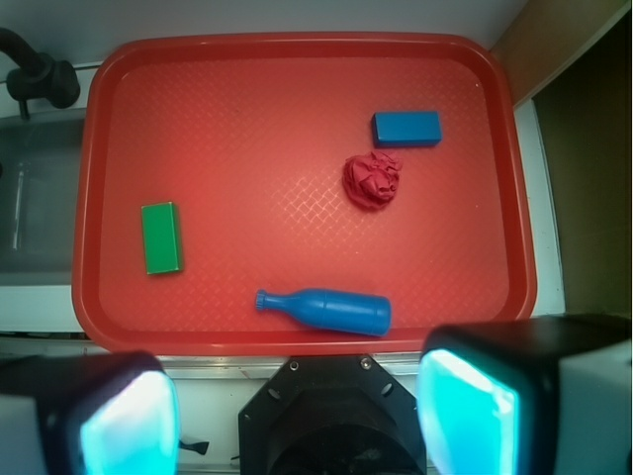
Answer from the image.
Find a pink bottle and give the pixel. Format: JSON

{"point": null}

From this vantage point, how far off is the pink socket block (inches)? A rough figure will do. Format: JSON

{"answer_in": null}

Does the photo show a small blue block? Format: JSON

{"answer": true}

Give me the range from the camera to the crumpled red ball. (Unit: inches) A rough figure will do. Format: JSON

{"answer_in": 12}

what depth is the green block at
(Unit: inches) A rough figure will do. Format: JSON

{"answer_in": 12}

